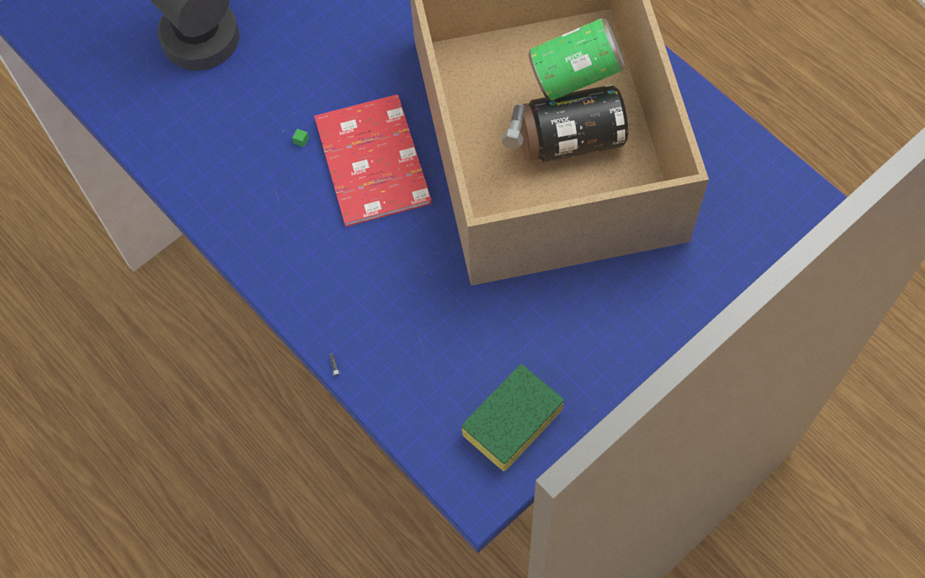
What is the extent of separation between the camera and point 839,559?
242.3cm

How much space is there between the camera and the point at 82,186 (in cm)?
238.1

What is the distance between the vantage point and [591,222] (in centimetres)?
160.6

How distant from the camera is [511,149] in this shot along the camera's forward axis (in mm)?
1784

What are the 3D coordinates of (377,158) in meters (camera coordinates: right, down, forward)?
(-0.117, -0.180, 1.775)

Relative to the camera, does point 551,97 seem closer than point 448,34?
Yes

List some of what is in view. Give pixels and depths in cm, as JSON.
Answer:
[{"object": "sponge", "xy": [512, 417], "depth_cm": 158.6}, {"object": "can", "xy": [576, 59], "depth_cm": 166.0}]

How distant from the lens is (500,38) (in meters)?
1.862

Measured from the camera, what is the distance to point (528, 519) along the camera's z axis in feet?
8.112

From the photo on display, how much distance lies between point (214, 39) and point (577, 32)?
53.1 centimetres

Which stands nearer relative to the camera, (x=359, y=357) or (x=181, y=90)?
(x=359, y=357)

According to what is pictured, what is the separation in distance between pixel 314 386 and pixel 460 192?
1117mm

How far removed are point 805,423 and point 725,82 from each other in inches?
37.08

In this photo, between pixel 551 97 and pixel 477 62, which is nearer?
pixel 551 97

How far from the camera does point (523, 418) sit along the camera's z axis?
1.585 metres

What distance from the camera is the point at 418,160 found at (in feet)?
5.815

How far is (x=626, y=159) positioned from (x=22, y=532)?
1449mm

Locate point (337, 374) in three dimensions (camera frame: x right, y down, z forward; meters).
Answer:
(-0.161, 0.110, 1.648)
